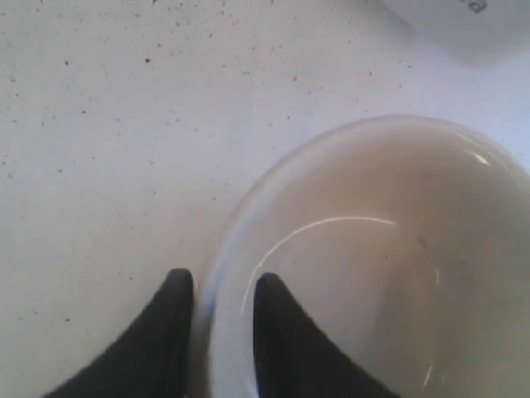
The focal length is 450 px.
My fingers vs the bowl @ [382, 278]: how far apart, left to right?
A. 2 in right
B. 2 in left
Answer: A
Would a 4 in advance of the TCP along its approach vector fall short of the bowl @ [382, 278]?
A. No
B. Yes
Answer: A
